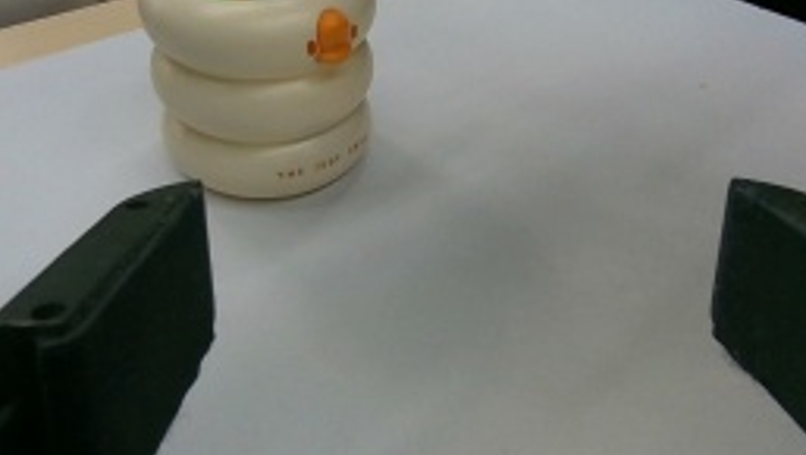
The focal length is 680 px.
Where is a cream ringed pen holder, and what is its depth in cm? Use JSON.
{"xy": [261, 61], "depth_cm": 27.1}
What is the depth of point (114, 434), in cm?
7.1
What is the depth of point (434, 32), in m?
0.480
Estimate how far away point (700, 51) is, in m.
0.487
